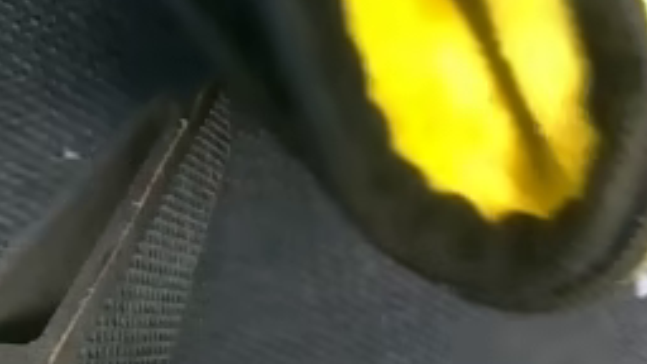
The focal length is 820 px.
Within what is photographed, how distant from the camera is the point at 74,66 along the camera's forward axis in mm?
116

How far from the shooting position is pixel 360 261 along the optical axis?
141 millimetres

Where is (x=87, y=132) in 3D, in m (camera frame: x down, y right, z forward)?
(-0.007, -0.032, 0.118)

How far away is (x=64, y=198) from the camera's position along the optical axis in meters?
0.099

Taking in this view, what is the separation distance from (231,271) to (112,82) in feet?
0.111

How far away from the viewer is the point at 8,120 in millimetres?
114

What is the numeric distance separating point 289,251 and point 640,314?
0.090 m

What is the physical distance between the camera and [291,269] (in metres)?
0.136

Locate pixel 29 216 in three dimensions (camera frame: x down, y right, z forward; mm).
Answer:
(5, -39, 117)

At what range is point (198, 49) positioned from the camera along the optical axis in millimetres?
121

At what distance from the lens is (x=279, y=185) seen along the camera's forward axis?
5.21 inches

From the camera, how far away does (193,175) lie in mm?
109

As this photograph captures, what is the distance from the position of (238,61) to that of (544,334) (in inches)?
3.57

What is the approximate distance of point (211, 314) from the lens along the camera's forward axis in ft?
0.429

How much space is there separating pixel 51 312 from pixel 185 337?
0.150 ft

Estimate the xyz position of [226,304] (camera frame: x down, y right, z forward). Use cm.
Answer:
(1.9, -1.5, 13.2)

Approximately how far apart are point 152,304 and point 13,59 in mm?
39

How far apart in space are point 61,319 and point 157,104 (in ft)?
0.126
